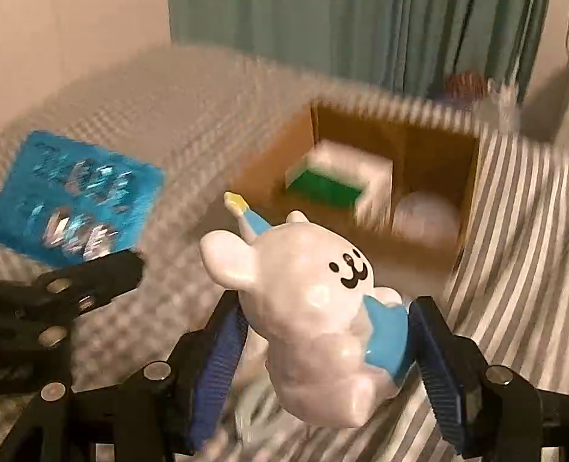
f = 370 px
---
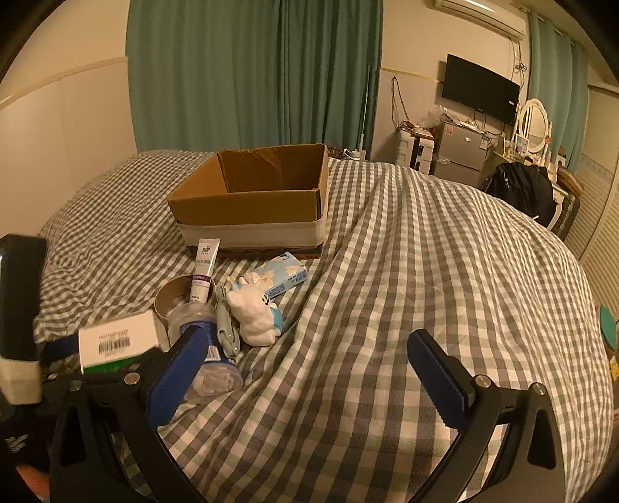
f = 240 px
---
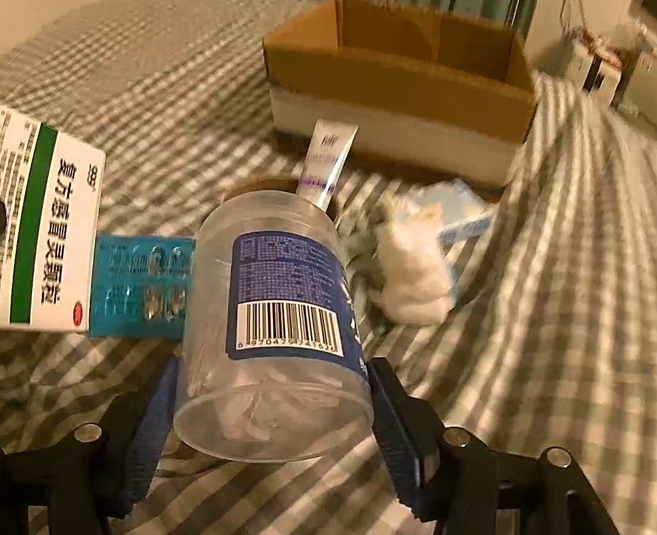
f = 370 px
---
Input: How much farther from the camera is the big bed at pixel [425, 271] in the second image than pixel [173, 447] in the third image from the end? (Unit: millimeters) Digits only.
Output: 175
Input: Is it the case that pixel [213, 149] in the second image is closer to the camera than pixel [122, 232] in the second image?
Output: Nope
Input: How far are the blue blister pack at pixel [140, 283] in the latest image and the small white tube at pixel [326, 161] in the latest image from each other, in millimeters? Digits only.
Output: 155
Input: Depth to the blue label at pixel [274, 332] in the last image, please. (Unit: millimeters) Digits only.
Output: 91
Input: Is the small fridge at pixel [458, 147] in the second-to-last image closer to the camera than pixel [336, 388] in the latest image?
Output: Nope
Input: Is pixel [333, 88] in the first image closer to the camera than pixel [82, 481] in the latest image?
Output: Nope
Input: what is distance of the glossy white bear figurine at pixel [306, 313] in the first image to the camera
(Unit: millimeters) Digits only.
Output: 92
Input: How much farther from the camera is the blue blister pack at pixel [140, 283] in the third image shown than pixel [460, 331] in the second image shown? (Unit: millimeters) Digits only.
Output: 62
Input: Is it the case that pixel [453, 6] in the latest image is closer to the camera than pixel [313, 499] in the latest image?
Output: Nope
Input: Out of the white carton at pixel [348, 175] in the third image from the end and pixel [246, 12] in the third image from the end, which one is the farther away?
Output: pixel [246, 12] in the third image from the end
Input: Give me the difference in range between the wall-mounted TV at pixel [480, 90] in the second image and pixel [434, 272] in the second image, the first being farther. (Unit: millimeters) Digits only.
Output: 1053
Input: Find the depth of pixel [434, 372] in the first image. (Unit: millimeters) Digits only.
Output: 86
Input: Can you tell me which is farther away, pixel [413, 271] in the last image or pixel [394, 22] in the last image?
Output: pixel [394, 22] in the last image
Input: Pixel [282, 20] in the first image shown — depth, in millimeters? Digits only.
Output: 1350
